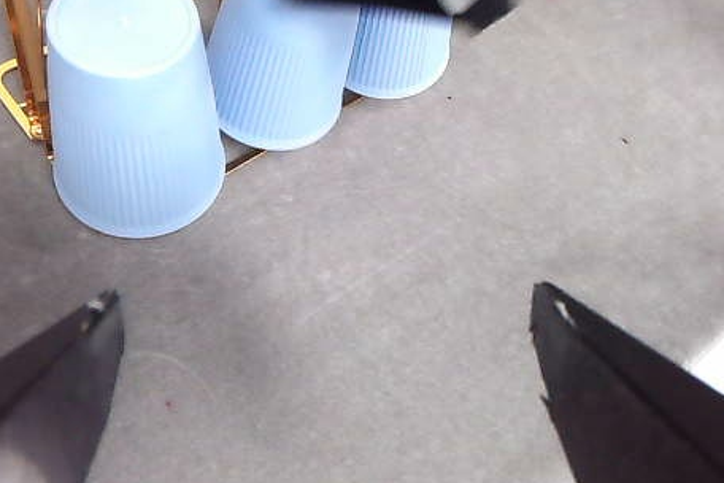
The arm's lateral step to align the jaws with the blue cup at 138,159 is eight centimetres left.
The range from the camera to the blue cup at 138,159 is thirty-one centimetres.
